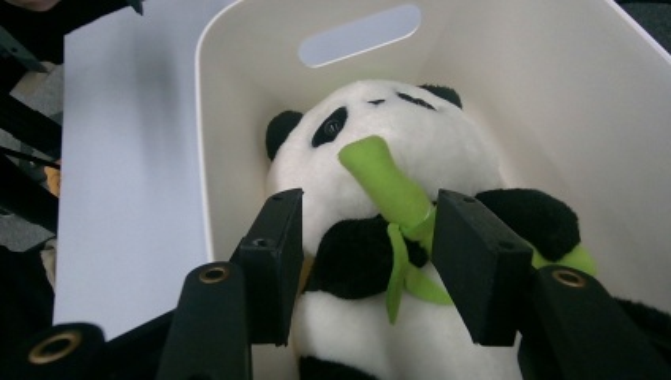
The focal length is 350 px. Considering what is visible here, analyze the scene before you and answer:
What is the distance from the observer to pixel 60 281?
30.7 centimetres

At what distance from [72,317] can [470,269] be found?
0.344 meters

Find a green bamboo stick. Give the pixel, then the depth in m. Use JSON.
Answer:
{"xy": [396, 186], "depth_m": 0.135}

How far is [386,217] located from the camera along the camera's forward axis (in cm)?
13.9

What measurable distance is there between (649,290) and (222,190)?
207 mm

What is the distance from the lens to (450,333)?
0.434 ft

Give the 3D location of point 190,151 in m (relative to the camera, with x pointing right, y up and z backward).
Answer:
(-0.144, 0.039, -0.342)

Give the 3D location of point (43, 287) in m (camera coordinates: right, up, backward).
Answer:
(-0.342, -0.114, -0.400)

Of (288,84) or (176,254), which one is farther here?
(176,254)

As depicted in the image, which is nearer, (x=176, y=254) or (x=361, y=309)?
(x=361, y=309)

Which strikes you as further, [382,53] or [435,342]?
[382,53]

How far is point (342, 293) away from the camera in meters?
0.143

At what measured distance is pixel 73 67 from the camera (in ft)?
1.380

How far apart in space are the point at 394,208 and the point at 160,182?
0.907ft

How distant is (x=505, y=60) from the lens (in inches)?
8.81

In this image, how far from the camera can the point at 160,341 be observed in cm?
6.1

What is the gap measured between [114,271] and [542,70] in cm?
35.9

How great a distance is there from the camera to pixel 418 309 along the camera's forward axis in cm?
13.8
